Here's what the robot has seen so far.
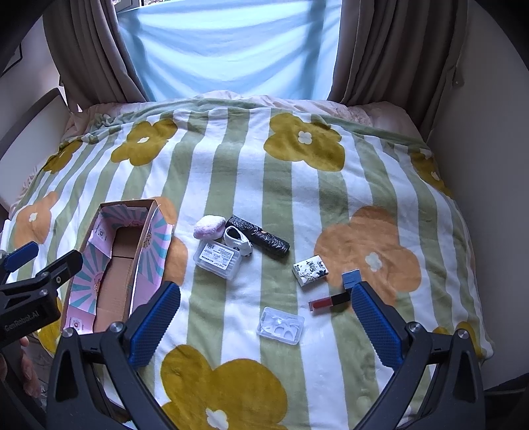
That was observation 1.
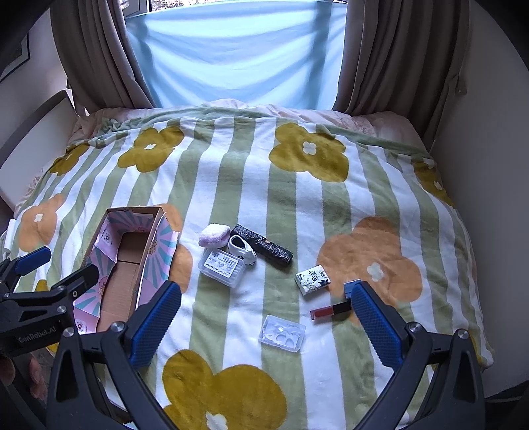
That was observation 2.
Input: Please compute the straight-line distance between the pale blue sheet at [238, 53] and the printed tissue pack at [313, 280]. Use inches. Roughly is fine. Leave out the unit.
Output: 40
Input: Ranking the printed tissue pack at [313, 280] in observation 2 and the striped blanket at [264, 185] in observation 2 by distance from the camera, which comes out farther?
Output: striped blanket
